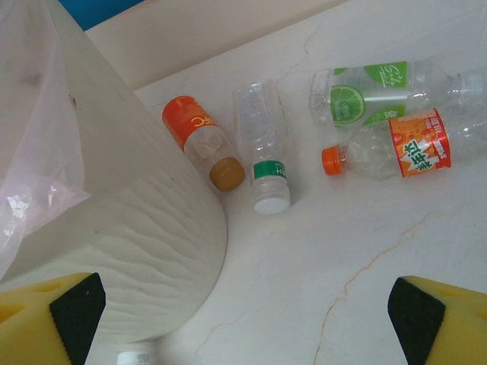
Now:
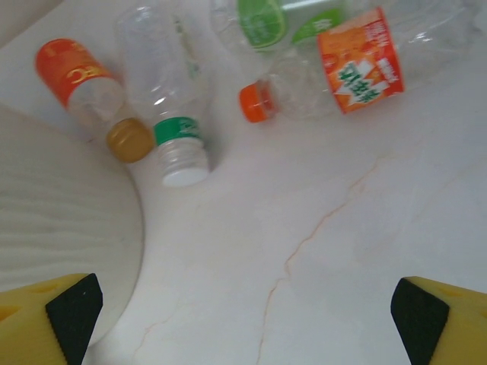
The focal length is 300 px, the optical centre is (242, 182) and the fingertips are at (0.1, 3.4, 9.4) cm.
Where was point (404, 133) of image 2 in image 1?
[449, 198]
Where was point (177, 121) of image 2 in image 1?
[273, 163]
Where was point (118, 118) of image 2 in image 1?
[222, 155]
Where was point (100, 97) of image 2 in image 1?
[209, 139]
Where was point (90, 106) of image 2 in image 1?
[202, 143]
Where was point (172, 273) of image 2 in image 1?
[244, 283]
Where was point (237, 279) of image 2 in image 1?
[300, 294]
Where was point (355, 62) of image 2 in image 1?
[417, 141]
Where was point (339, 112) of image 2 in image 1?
[400, 175]
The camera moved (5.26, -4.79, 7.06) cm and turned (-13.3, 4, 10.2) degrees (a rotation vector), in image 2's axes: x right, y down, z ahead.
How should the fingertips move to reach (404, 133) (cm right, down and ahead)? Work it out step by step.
Match in image 1: (449, 198)
Lens distortion: small
With the camera's turn undone = (449, 198) rotated by (13.3, -4, -10.2) degrees = (418, 94)
Shift in y = 94 - 133 = -39 px
Pixels from centre = 94 - 182 = -88 px
Depth = (focal length * move down - pixels from centre * move ahead) / shift = (300 * (-4.79) - (-88) * 7.06) / (-39) = (-1437 - (-621.28)) / (-39) = -815.72 / (-39) = 20.9 cm
Right of the camera ~ 11.4 cm
Down from the camera ~ -3.5 cm
Offset = (right, down, depth) - fingertips = (11.4, -3.5, 20.9) - (0.1, 3.4, 9.4) = (11.3, -6.9, 11.5) cm
Between the fingers? no
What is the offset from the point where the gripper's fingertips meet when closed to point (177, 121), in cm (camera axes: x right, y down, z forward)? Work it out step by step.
Match in image 1: (273, 163)
Lens distortion: small
With the camera's turn undone = (273, 163) rotated by (13.3, -4, -10.2) degrees = (242, 88)
Shift in x = 242 - 177 = 65 px
Pixels from centre = 242 - 242 = 0 px
Depth = (focal length * move right - pixels from centre * move ahead) / shift = (300 * 5.26 - 0 * 7.06) / 65 = (1578 - 0) / 65 = 1578 / 65 = 24.3 cm
Right of the camera = (x - centre x) * depth / focal length = (177 - 242) * 24.3 / 300 = -5.3 cm
Down from the camera = (y - centre y) * depth / focal length = (121 - 182) * 24.3 / 300 = -4.9 cm
Offset = (right, down, depth) - fingertips = (-5.3, -4.9, 24.3) - (0.1, 3.4, 9.4) = (-5.4, -8.3, 14.9) cm
Between the fingers? no
